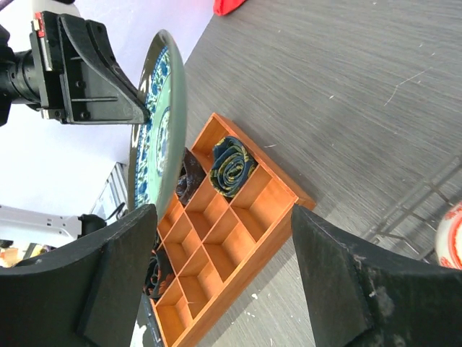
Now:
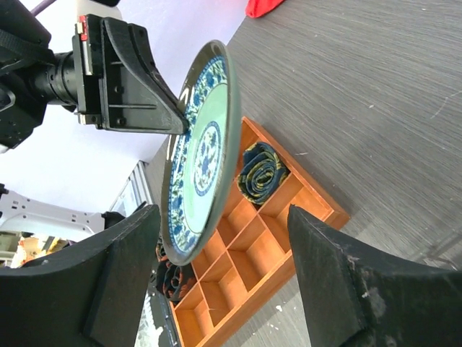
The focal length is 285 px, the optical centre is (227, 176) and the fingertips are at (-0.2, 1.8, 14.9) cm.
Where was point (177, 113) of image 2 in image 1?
[138, 104]
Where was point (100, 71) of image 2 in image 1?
[60, 67]
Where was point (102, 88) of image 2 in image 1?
[64, 83]
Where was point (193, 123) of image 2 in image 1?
[153, 112]
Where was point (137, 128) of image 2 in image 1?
[101, 120]
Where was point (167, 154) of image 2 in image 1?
[132, 143]
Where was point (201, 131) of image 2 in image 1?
[160, 118]
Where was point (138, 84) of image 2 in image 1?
[98, 78]
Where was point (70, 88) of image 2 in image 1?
[32, 85]
